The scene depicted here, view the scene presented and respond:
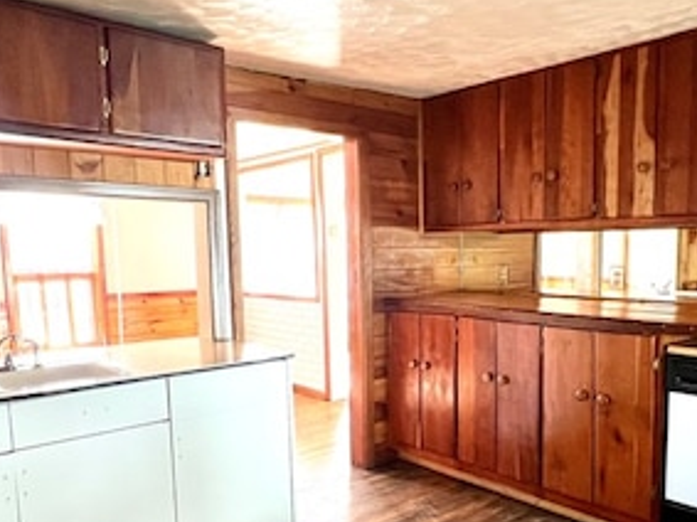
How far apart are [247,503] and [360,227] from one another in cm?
173

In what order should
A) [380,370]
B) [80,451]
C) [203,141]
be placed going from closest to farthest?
1. [80,451]
2. [203,141]
3. [380,370]

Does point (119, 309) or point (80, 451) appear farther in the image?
point (119, 309)

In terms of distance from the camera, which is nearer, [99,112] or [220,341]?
[99,112]

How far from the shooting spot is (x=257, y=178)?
624 cm

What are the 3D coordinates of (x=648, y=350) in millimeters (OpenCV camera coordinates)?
(1300, 389, 2616)

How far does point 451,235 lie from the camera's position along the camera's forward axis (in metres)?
4.22

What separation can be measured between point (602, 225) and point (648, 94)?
2.10 ft

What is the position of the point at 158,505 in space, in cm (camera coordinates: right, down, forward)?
(-69, 93, 248)

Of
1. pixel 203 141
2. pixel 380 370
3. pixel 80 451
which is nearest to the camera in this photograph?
pixel 80 451

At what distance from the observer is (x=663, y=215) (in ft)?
9.19

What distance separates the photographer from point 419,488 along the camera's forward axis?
3.52 m

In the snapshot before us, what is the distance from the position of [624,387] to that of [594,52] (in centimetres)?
160

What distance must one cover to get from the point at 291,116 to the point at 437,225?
42.9 inches

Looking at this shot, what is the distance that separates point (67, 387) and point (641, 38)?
272 cm

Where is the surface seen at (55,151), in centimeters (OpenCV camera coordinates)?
(-115, -42, 286)

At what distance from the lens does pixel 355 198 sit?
3862 millimetres

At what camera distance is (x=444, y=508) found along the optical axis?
3.22 m

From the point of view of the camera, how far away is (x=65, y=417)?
2.30 m

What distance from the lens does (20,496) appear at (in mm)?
2207

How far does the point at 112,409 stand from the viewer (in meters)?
2.39

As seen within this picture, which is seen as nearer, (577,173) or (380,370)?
(577,173)

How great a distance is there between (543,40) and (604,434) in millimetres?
1811
